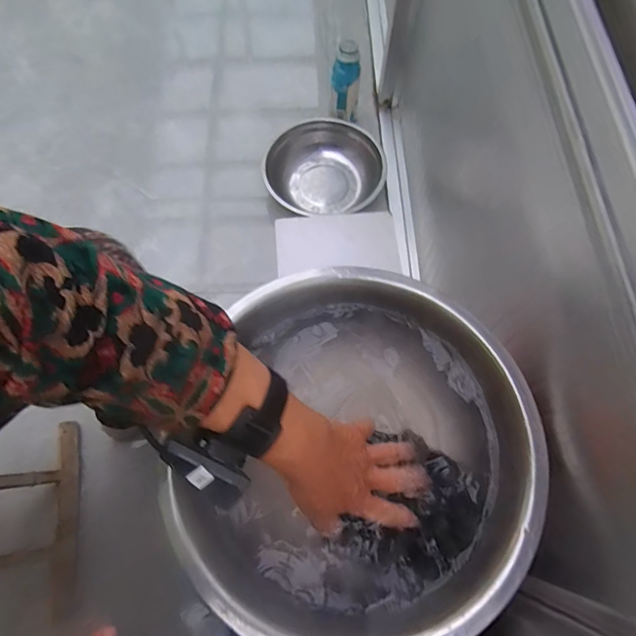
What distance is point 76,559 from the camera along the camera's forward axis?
0.680 meters

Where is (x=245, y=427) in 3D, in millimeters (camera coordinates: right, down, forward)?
(-51, 77, 304)

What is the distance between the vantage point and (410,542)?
0.396m

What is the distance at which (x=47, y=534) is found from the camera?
692mm

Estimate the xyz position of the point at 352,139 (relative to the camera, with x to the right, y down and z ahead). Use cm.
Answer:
(7.8, -40.1, 97.0)

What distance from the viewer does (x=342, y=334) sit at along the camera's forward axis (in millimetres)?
478

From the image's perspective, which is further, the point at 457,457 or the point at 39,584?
the point at 39,584

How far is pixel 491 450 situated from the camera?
42.7 centimetres

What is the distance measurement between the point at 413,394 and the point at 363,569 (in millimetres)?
174

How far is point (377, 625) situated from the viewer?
0.366 meters

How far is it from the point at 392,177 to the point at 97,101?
75.6 centimetres

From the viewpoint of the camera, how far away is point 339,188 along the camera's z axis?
39.74 inches

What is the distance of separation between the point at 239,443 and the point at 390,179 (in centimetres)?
85.8

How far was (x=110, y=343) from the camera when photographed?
0.781 feet

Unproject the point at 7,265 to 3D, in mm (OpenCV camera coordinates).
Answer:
(-137, -23, 191)

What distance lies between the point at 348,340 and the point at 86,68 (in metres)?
1.221

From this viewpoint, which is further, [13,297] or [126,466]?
[126,466]

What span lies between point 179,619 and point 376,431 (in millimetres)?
451

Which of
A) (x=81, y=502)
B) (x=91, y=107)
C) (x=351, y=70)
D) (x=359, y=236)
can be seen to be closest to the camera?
(x=359, y=236)

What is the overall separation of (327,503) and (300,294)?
0.675 ft

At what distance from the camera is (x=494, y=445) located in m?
0.431

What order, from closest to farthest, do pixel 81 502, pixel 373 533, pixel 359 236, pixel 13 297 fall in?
pixel 13 297 < pixel 373 533 < pixel 359 236 < pixel 81 502

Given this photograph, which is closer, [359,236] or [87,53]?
[359,236]
